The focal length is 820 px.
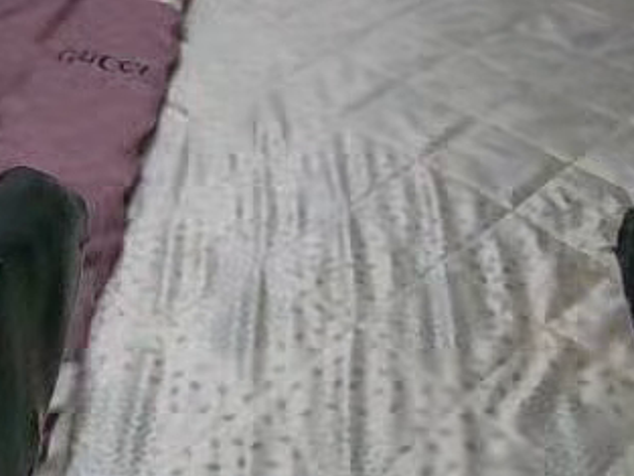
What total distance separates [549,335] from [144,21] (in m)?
0.527

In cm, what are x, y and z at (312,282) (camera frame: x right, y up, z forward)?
(-0.3, -3.3, 62.7)

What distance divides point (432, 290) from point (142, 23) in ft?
1.456

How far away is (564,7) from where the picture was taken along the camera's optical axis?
0.965 m

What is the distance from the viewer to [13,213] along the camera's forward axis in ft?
0.263

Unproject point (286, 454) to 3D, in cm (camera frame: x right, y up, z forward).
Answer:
(-1.9, -13.4, 52.1)

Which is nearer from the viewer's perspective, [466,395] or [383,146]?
[466,395]

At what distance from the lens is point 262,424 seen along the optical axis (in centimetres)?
53.6

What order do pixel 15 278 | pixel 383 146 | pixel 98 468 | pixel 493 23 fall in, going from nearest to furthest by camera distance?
pixel 15 278
pixel 98 468
pixel 383 146
pixel 493 23

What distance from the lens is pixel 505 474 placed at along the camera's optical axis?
517 mm

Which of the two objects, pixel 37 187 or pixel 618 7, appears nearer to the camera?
pixel 37 187

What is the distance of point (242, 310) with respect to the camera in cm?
60.3

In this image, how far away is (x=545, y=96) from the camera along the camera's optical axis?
0.822 meters

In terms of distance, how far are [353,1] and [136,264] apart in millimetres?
475

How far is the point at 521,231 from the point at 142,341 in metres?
0.313

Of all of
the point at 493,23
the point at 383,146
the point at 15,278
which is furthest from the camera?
the point at 493,23

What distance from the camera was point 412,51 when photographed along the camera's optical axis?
0.878 m

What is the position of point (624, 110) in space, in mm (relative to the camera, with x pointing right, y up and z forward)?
(300, 125, 809)

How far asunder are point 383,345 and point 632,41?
20.92 inches

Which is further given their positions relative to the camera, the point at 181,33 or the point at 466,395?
the point at 181,33

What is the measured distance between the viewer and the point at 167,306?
0.603 m

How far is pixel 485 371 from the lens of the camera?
1.878 ft

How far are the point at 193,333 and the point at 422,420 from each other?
16.9 cm
